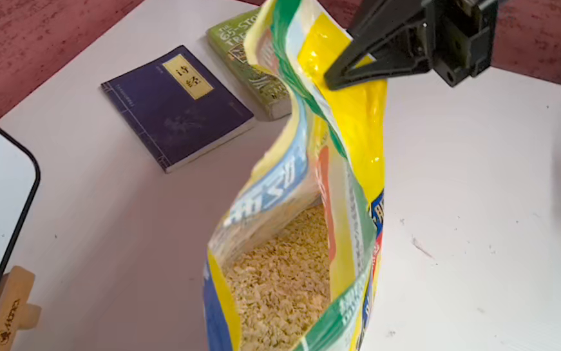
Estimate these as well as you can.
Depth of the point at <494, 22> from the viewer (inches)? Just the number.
10.5
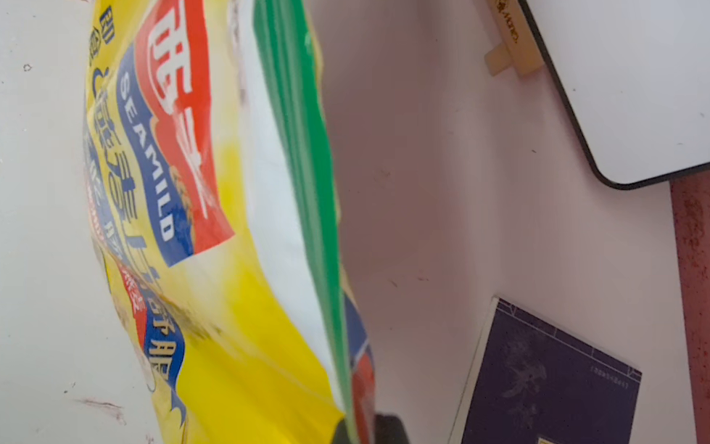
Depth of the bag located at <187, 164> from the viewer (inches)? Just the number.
5.0
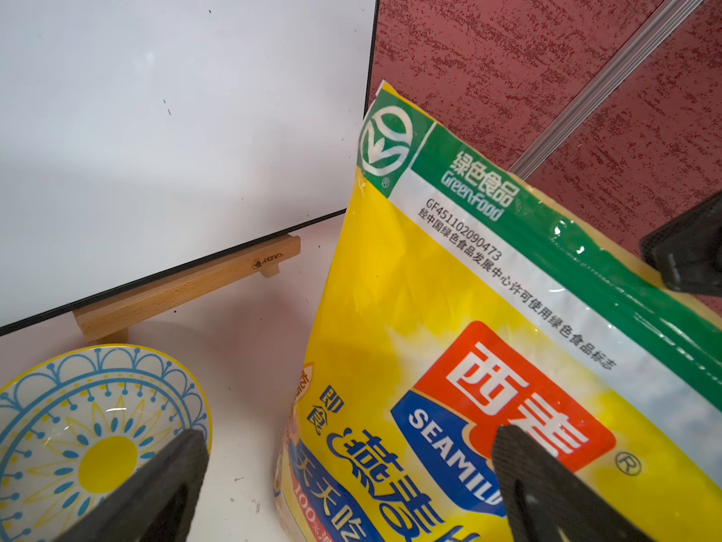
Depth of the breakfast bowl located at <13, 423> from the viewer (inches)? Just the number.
6.6
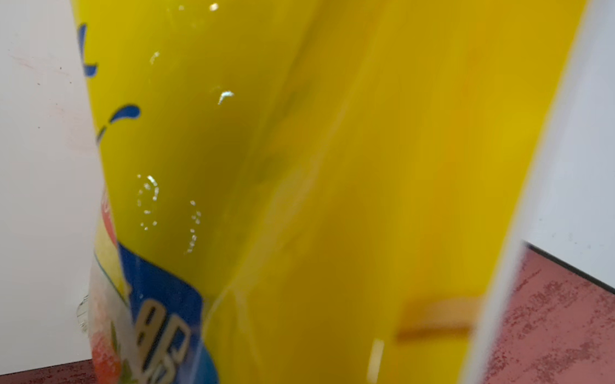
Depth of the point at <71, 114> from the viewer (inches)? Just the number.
10.8
